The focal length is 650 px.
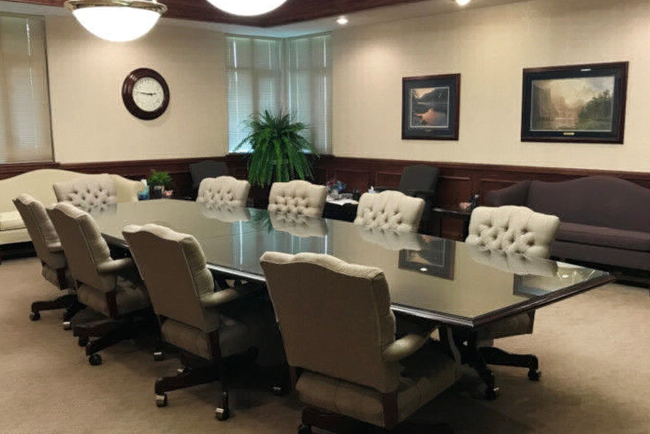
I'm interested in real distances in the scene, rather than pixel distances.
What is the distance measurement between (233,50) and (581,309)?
6.11m

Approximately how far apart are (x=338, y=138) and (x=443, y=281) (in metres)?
6.13

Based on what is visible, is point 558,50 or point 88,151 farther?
point 88,151

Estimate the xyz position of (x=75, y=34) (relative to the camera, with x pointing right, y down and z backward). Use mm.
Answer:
(-2918, -2136, -7621)

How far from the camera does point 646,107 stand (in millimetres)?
5935

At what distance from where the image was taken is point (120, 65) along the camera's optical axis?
26.4ft

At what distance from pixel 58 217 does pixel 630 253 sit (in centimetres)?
438

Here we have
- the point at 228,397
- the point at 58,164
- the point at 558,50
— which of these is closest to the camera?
the point at 228,397

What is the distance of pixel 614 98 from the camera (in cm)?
610

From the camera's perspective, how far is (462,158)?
7.42 meters

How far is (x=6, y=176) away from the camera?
722 cm

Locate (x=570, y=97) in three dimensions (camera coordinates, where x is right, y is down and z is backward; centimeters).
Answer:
(239, -116, -640)

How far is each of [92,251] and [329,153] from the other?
5679mm

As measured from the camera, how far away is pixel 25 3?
21.5 feet

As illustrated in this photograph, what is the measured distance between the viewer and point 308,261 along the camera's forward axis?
2.37 m

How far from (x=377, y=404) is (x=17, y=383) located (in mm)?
2269

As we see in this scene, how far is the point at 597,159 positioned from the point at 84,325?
4.83 m

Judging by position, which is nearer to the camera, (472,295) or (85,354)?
(472,295)

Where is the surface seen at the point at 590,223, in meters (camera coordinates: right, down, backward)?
(2.50, 0.06, -6.17)

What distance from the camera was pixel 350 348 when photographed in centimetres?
240

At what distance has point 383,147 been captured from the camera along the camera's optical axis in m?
8.26

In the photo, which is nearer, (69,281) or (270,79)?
(69,281)

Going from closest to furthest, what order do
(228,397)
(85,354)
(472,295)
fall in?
1. (472,295)
2. (228,397)
3. (85,354)
